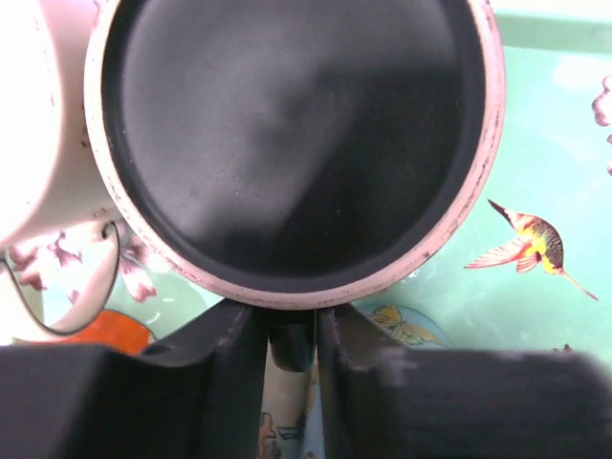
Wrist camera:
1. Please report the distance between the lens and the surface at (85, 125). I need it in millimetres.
106 mm
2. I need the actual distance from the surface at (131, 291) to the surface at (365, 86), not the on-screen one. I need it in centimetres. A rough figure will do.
20 cm
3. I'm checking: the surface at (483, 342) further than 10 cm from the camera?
Yes
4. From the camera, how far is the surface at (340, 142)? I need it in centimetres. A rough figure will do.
9 cm
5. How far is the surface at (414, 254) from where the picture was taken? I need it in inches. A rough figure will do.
4 in
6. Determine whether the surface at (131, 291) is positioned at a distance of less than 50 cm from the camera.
Yes
